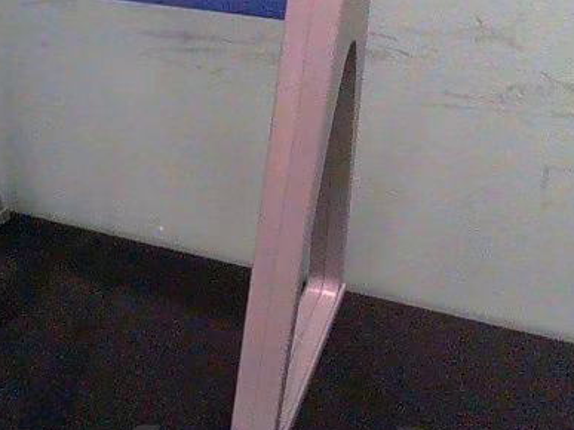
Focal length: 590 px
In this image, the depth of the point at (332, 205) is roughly 35.2 cm.
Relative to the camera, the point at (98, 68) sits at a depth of 40.5 cm.
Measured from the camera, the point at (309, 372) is 32.3 cm away.
